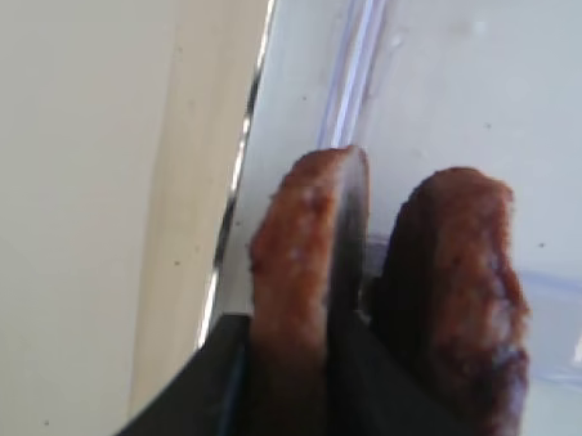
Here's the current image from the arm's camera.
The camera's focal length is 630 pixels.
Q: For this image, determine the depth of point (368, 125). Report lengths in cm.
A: Along the camera's viewing axis, point (368, 125) is 18.6 centimeters out.
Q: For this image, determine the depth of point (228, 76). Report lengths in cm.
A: Along the camera's viewing axis, point (228, 76) is 18.3 centimeters out.
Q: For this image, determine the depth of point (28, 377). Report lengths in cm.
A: Along the camera's viewing axis, point (28, 377) is 20.0 centimeters out.
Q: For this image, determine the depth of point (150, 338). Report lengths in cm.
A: Along the camera's viewing axis, point (150, 338) is 19.7 centimeters out.
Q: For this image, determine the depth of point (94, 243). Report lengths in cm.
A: Along the camera's viewing axis, point (94, 243) is 19.2 centimeters out.
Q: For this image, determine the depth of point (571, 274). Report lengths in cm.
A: Along the camera's viewing axis, point (571, 274) is 19.1 centimeters out.
